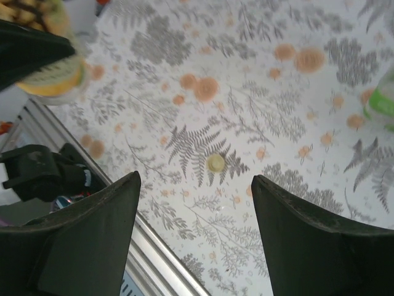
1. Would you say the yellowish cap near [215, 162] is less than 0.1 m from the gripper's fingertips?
No.
